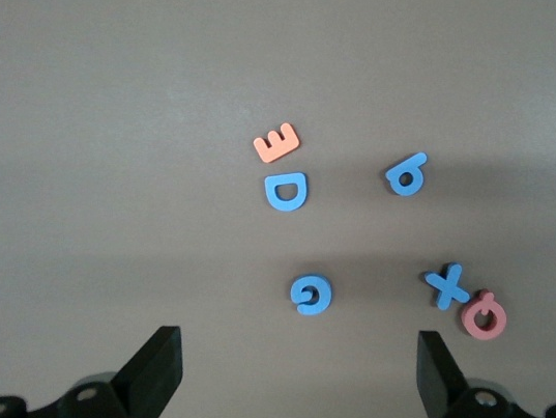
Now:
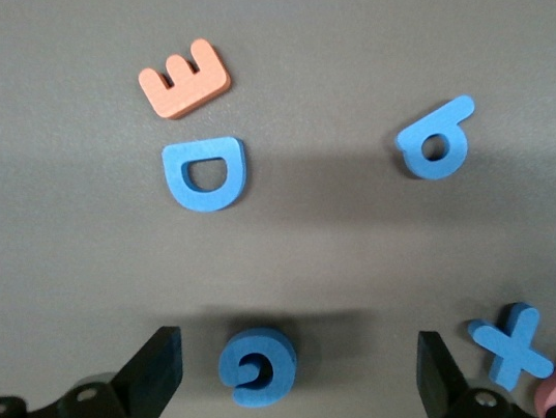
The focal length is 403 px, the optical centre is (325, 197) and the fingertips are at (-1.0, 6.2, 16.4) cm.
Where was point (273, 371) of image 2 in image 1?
[319, 296]
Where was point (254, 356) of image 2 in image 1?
[309, 287]
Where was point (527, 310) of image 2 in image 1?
[455, 266]
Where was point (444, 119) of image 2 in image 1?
[411, 164]
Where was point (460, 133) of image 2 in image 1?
[419, 172]
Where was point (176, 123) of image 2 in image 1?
[272, 165]
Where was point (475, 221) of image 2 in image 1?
[428, 218]
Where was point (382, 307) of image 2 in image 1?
[378, 262]
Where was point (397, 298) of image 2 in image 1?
[386, 258]
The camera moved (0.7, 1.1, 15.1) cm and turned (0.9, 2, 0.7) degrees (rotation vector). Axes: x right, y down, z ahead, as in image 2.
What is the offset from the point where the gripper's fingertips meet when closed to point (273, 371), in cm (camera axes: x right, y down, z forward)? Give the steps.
Match in image 1: (319, 296)
Lens distortion: small
Corrected for the turn = (319, 296) rotated by (-0.9, -2, -0.7) degrees = (306, 303)
Parallax in y = 303 - 371 = -68 px
Pixels from centre = 303 - 197 = 106 px
Depth = (focal length * move down - pixels from centre * move ahead) / parallax = (403 * 1.1 - 106 * 15.1) / (-68) = (443.3 - 1600.6) / (-68) = -1157.3 / (-68) = 17.0 cm
Right of the camera = (x - centre x) * depth / focal length = (273 - 325) * 17.0 / 403 = -2.2 cm
Down from the camera = (y - centre y) * depth / focal length = (371 - 197) * 17.0 / 403 = 7.3 cm
Offset = (right, down, depth) - fingertips = (-2.2, 7.3, 17.0) - (-1.0, 6.2, 16.4) = (-1.2, 1.1, 0.6) cm
If I closed now, would that point be between the fingertips? maybe
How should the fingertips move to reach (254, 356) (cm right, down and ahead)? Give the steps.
Match in image 1: (309, 287)
Lens distortion: small
Corrected for the turn = (309, 287) rotated by (-0.9, -2, -0.7) degrees = (296, 294)
Parallax in y = 294 - 356 = -62 px
Pixels from centre = 294 - 197 = 97 px
Depth = (focal length * move down - pixels from centre * move ahead) / parallax = (403 * 1.1 - 97 * 15.1) / (-62) = (443.3 - 1464.7) / (-62) = -1021.4 / (-62) = 16.5 cm
Right of the camera = (x - centre x) * depth / focal length = (254 - 325) * 16.5 / 403 = -2.9 cm
Down from the camera = (y - centre y) * depth / focal length = (356 - 197) * 16.5 / 403 = 6.5 cm
Offset = (right, down, depth) - fingertips = (-2.9, 6.5, 16.5) - (-1.0, 6.2, 16.4) = (-1.9, 0.3, 0.1) cm
If I closed now, would that point be between the fingertips? yes
